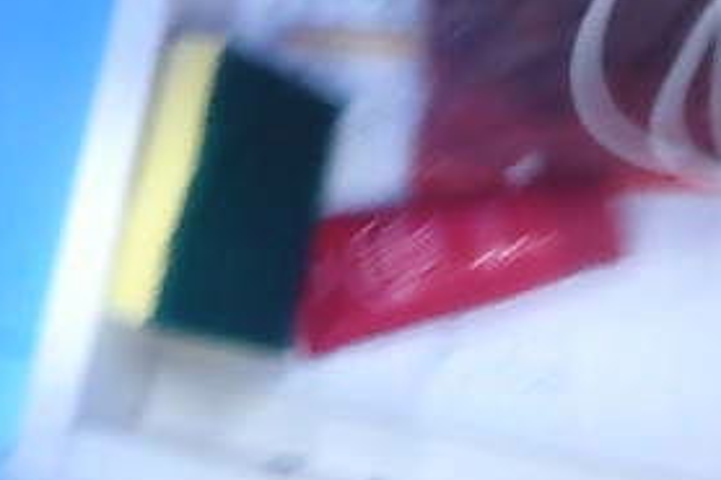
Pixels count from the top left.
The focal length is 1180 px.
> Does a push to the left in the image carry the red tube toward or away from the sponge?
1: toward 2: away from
1
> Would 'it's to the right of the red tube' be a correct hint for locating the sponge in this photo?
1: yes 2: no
2
